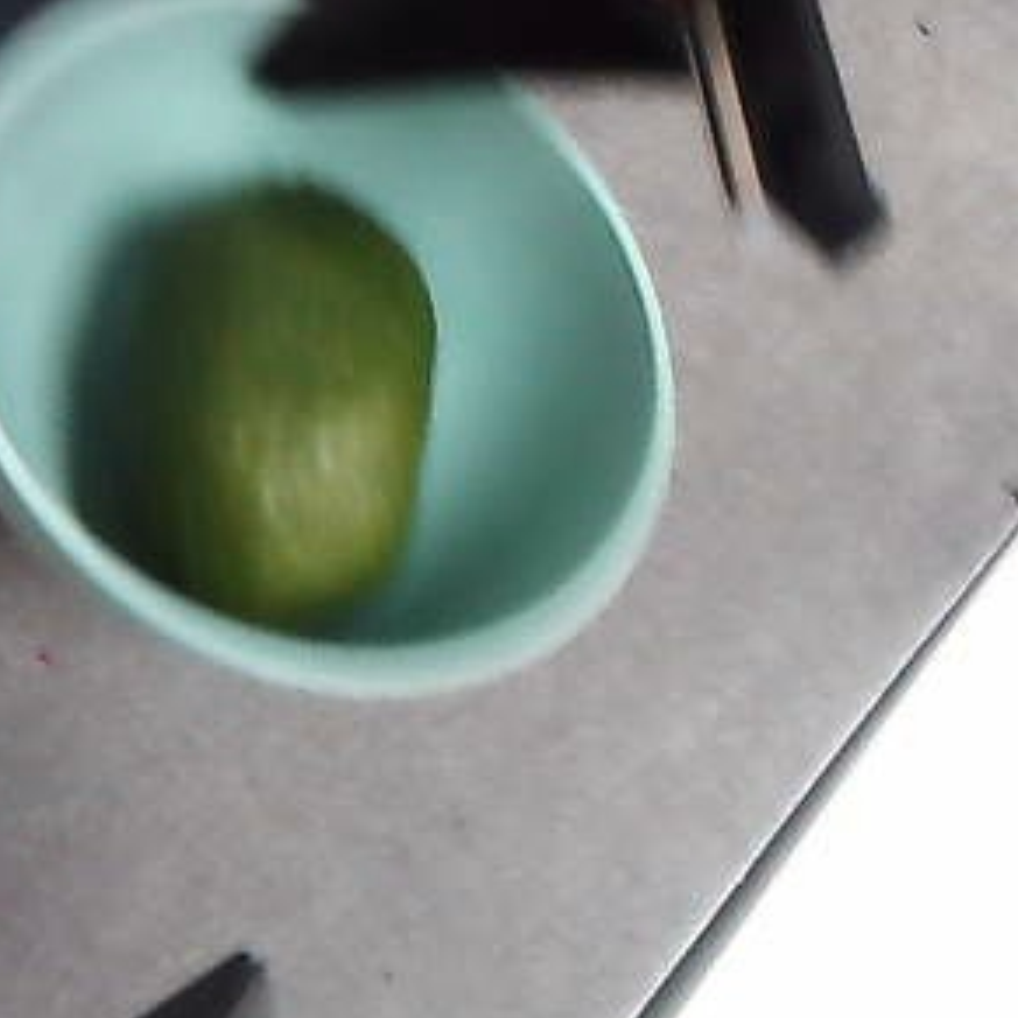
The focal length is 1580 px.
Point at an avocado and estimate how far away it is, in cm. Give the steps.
Location: (288, 407)
Endpoints: (130, 388), (428, 424)
Span in pixels = sqrt((428 - 130)^2 + (424 - 388)^2) = 300 px
Real span: about 5.2 cm
Distance = focal length * real span / span in pixels = 1580 * 5.2 / 300 = 27.4 cm
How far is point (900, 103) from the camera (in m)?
0.496
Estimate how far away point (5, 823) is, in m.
0.309
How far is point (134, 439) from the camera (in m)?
0.281
